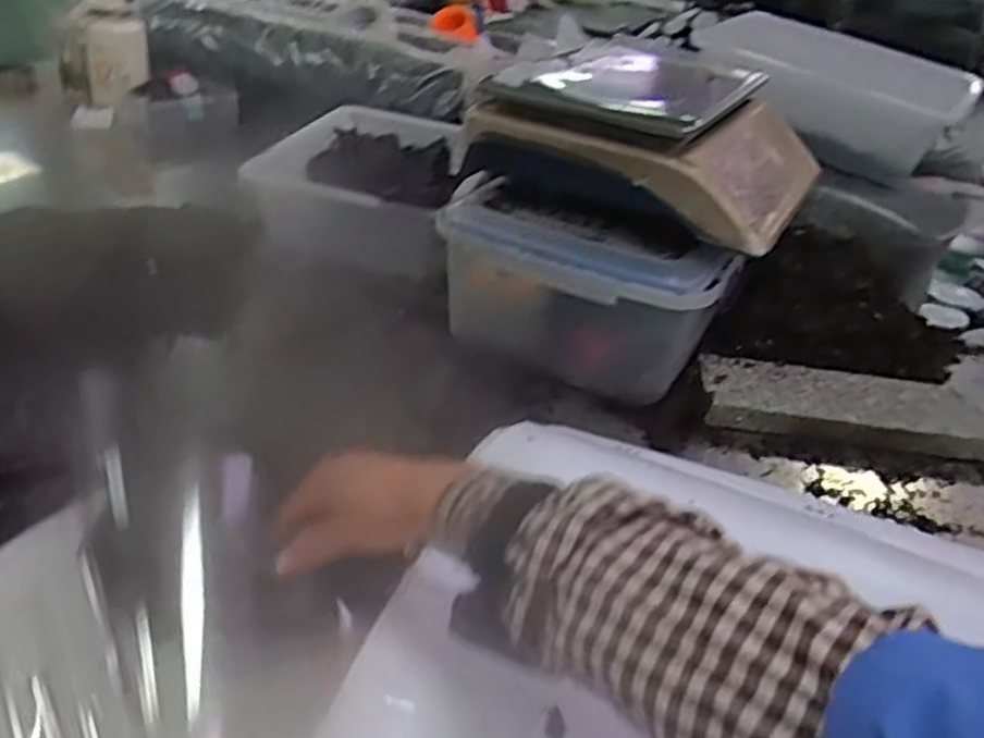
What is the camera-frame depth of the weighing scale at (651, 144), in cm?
90.4
